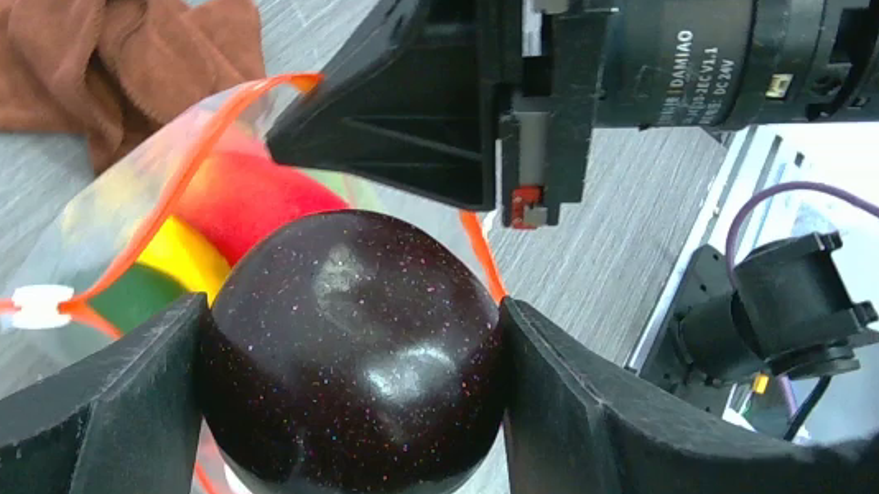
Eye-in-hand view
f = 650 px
* **the brown cloth camera range (meters):** 0.407
* **sensor-to-food at 351,379 distance (meters):** 0.110
* **the food at 351,379 est. width (meters):** 0.059
* **spatial distance the brown cloth at 99,55 to the food at 351,379 (meters):** 0.367
